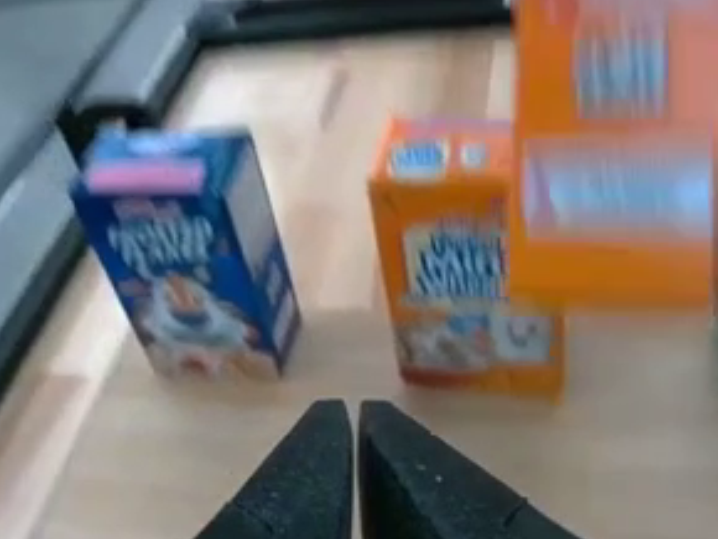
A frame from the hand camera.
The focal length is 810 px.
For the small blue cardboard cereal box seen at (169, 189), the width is 8.0 cm.
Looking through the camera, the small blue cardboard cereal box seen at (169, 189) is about 32.9 cm away.
